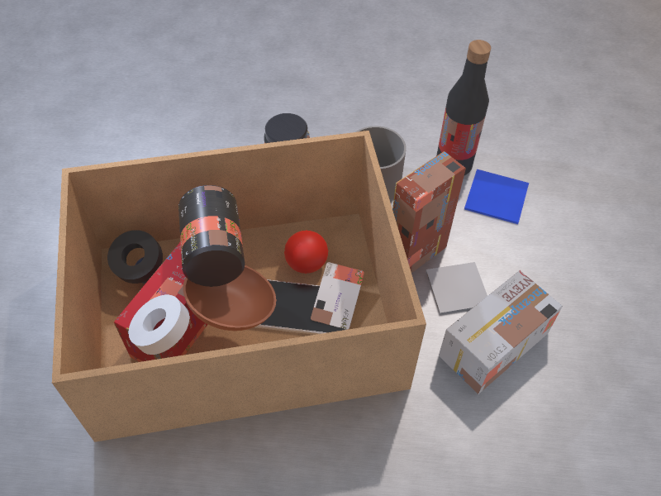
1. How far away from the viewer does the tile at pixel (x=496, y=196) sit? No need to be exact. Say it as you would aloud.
One hundred ten centimetres
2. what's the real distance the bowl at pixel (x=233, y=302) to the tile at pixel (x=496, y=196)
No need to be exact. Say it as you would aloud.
Forty-six centimetres
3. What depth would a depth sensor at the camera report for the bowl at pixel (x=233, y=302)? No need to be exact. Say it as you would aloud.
Eighty-nine centimetres
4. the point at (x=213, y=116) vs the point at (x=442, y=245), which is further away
The point at (x=213, y=116)
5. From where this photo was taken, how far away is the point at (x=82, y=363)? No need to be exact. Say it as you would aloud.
Eighty-four centimetres
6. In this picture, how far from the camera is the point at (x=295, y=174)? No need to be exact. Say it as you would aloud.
Ninety-nine centimetres
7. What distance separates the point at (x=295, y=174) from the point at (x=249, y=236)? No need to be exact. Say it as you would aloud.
Thirteen centimetres
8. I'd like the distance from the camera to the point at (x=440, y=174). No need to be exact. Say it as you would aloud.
Ninety centimetres
